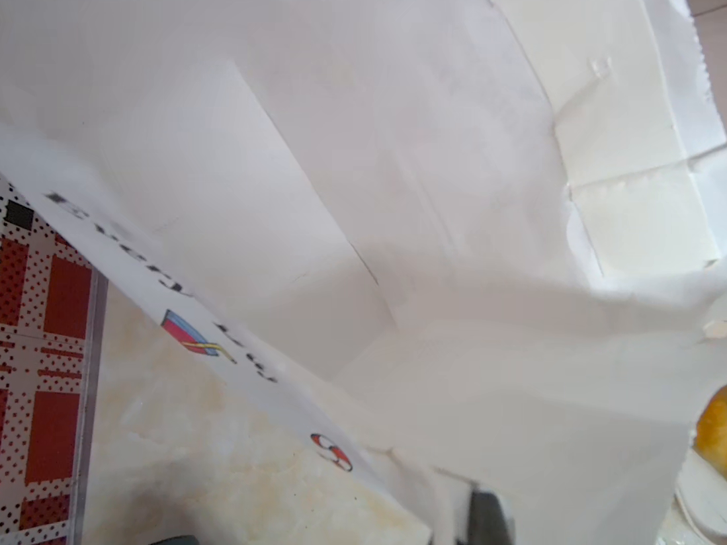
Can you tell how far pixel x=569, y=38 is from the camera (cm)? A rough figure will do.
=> The depth is 13 cm.
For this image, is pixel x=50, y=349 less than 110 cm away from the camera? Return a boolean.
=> true
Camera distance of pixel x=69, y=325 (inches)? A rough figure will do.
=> That's 19 in.
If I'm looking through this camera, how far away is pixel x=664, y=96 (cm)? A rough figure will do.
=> Roughly 12 cm from the viewpoint.
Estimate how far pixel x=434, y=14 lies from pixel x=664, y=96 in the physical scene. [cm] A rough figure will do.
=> I get 9 cm.
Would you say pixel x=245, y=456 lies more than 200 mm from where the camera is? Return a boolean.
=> true
